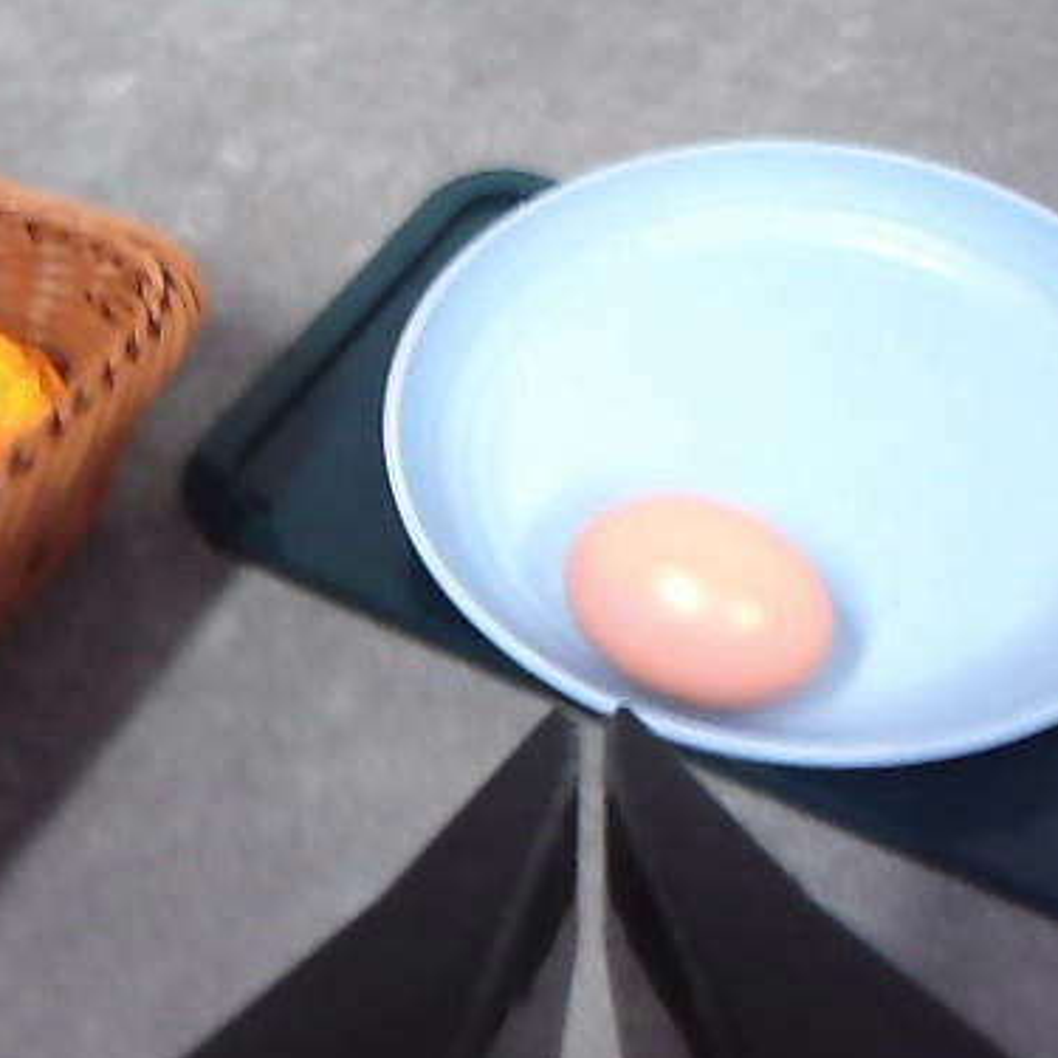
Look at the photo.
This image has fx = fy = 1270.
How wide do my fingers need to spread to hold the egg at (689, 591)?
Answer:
5.7 cm
